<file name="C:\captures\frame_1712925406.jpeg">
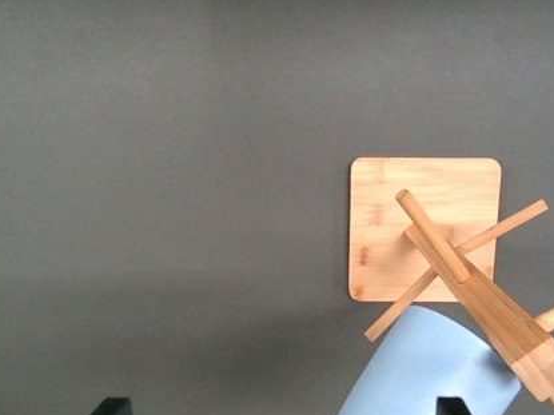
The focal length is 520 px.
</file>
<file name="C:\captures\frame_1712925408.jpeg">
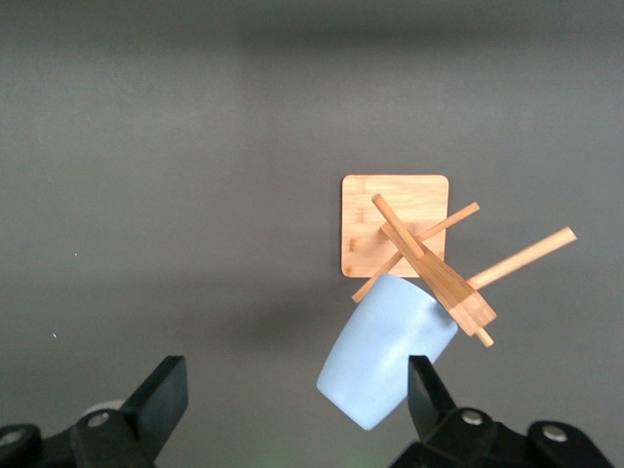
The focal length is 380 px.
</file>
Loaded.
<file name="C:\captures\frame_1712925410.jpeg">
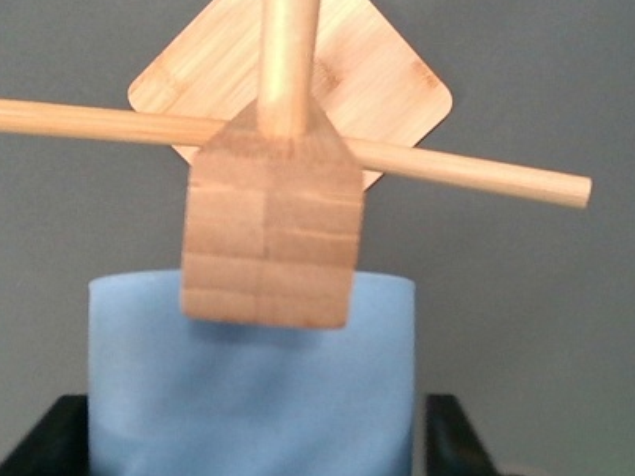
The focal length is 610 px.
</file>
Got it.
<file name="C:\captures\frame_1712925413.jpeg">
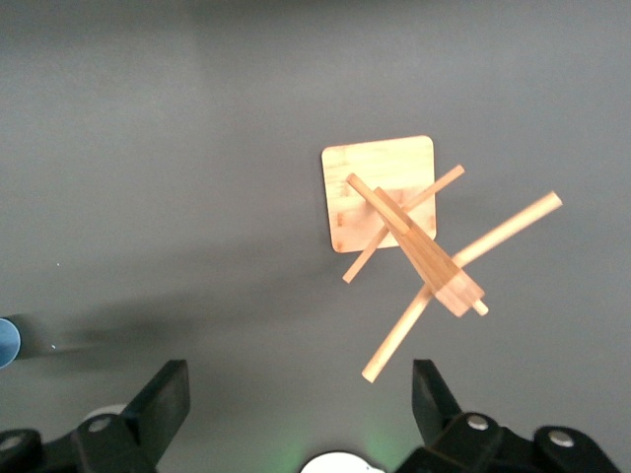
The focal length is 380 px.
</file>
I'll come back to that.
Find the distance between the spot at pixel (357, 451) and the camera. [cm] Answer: 71.1 centimeters.
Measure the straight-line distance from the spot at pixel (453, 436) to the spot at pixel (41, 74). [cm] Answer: 64.9 centimeters.
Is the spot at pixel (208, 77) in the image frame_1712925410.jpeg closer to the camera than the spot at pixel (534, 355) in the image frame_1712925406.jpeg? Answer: No.
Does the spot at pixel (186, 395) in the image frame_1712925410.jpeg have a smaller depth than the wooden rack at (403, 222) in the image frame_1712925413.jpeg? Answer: Yes.
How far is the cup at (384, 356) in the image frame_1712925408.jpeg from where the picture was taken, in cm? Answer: 27.9 centimeters.
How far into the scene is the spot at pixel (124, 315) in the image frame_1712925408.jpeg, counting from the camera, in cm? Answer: 62.7 centimeters.
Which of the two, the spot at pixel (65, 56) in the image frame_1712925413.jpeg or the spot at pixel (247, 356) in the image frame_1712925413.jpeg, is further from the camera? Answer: The spot at pixel (247, 356) in the image frame_1712925413.jpeg.
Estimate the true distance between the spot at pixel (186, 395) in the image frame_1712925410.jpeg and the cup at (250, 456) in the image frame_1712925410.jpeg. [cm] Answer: 1.7 centimeters.
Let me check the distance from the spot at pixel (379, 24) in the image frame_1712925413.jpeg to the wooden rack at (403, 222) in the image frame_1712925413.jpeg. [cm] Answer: 31.2 centimeters.
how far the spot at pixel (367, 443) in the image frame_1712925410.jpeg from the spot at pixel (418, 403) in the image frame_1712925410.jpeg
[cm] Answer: 36.7 centimeters.
